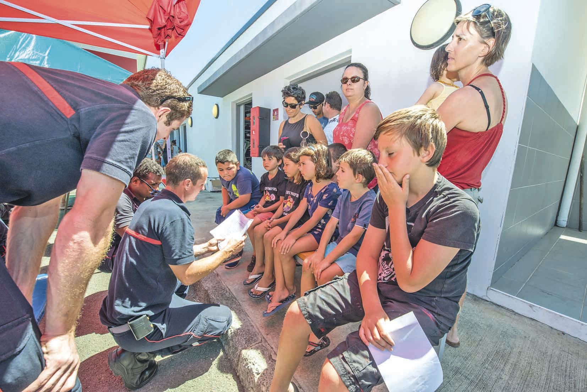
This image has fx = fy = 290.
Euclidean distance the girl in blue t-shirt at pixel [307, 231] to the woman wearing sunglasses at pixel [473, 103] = 3.5 ft
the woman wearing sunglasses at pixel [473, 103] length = 4.7 ft
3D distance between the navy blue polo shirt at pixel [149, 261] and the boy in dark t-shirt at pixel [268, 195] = 4.3 ft
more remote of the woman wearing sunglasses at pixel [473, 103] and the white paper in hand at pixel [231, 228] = The white paper in hand
